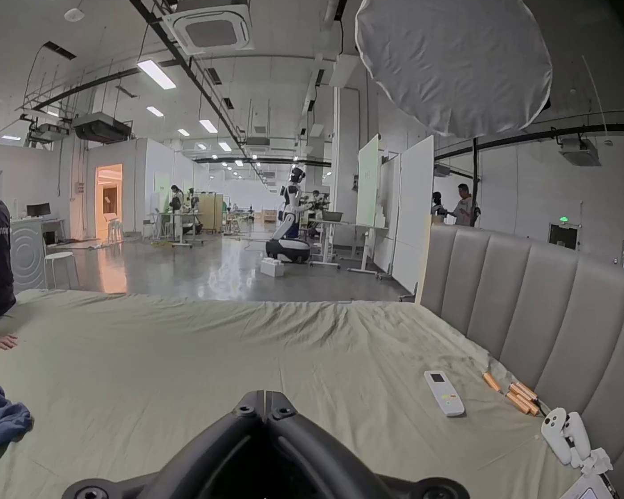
Distance (the spot at [283, 77], the spot at [294, 202]) (meters): 4.38
measured depth of the spot at [283, 77] (meters): 5.85
distance camera to the spot at [160, 129] (meters): 6.15
